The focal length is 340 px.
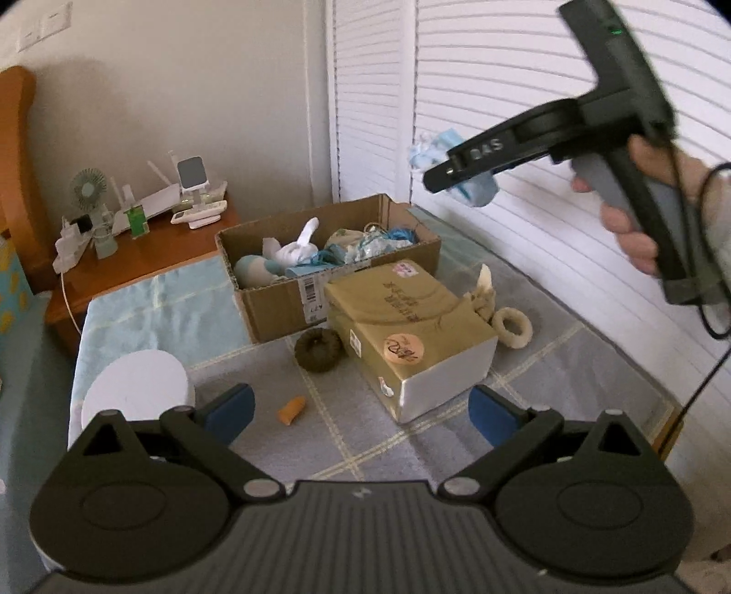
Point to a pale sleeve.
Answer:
(720, 215)

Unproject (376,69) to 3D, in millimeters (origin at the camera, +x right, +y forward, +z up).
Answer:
(32, 620, 526)

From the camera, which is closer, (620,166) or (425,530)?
(425,530)

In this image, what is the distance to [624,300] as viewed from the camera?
303mm

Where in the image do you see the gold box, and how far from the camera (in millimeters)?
(411, 329), 259 millimeters

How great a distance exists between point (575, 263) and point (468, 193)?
0.739 feet

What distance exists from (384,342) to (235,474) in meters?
0.194

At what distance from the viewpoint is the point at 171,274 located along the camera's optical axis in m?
0.436

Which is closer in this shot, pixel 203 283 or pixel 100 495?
pixel 100 495

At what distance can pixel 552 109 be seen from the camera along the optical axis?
12.0 centimetres

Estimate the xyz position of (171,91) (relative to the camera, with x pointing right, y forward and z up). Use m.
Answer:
(-0.512, 0.668, 0.580)

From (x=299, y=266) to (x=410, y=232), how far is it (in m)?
0.138

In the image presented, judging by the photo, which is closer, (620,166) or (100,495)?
(100,495)

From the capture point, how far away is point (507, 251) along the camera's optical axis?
0.457m

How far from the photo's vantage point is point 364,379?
29.7cm

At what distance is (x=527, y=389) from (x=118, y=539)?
0.312 metres

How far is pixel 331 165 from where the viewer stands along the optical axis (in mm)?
1001

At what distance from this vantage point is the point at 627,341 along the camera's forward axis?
30.8 cm

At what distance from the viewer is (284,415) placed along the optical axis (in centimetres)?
26.0
